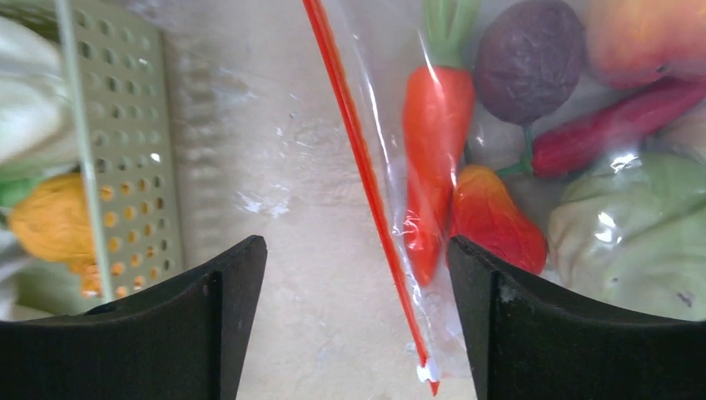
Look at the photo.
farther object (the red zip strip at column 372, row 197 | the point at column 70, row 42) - the red zip strip at column 372, row 197
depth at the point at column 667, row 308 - 6 inches
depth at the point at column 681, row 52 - 6 inches
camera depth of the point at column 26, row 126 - 7 inches
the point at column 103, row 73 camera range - 7 inches
